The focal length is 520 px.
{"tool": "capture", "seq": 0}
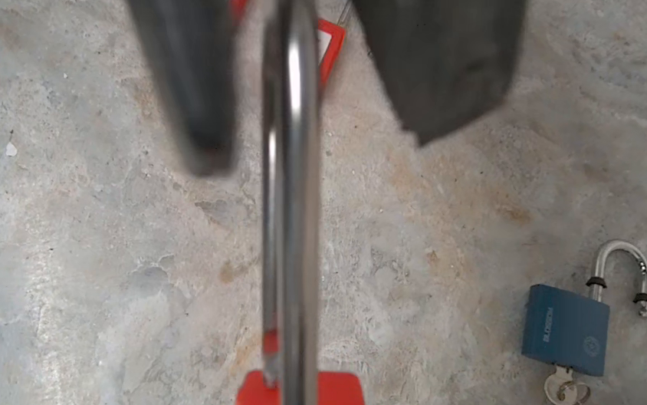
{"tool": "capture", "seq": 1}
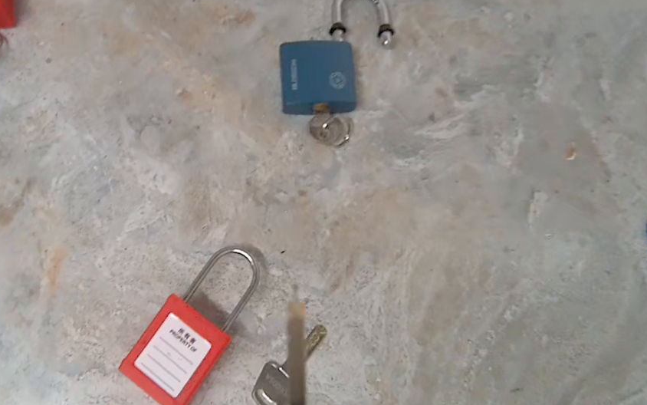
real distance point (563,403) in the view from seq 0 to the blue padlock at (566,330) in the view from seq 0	3.9 centimetres
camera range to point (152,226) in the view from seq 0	30.1 centimetres
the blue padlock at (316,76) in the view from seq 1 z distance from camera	31.4 centimetres
